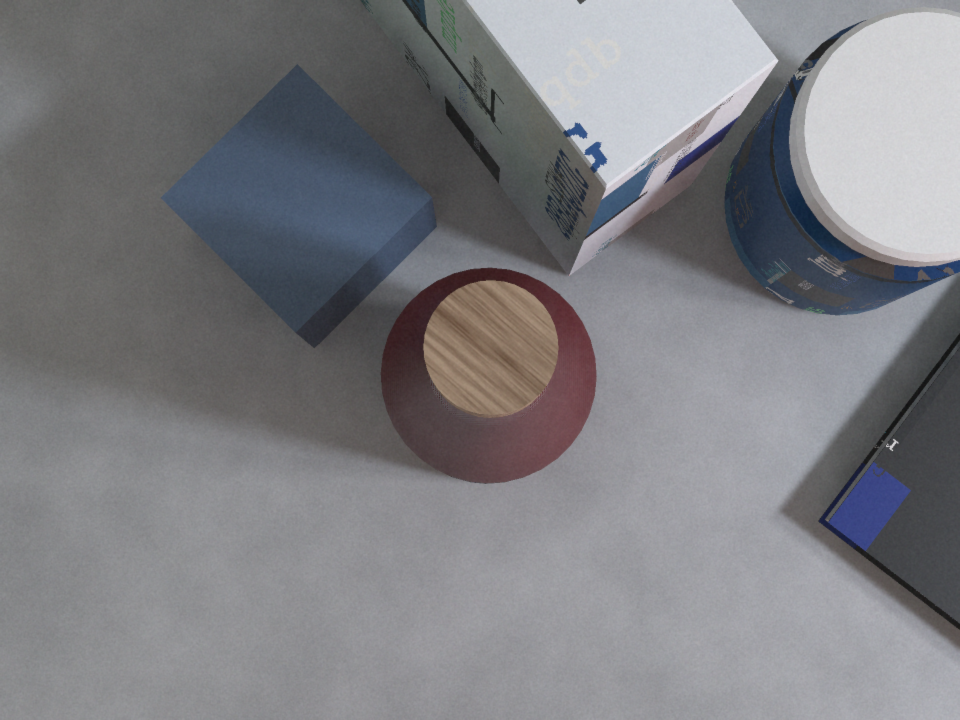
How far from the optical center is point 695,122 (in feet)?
1.406

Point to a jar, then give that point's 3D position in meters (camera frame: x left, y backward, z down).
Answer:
(856, 169), at (-0.108, -0.480, -0.055)

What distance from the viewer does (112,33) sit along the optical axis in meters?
0.613

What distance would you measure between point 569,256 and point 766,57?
0.501 ft

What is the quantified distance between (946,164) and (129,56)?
298mm

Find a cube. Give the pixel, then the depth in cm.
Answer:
(304, 206), 54.5 cm

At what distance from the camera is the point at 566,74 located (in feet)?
1.406

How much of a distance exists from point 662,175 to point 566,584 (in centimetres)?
16.9

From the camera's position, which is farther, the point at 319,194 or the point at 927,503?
the point at 927,503

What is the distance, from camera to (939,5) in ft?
2.012

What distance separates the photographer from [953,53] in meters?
0.482

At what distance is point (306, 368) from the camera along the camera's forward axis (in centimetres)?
60.3

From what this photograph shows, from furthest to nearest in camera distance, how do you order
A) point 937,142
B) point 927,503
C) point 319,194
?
point 927,503 > point 319,194 > point 937,142

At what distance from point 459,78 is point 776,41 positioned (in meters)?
0.148

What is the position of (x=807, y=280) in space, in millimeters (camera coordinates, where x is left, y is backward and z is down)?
(-107, -547, -26)

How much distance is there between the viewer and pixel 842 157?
0.480 m

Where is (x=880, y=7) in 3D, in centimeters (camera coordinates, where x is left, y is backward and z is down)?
(-14.7, -61.3, -12.9)

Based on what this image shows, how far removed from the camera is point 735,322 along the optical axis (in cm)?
60.5

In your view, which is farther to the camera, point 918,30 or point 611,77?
point 918,30
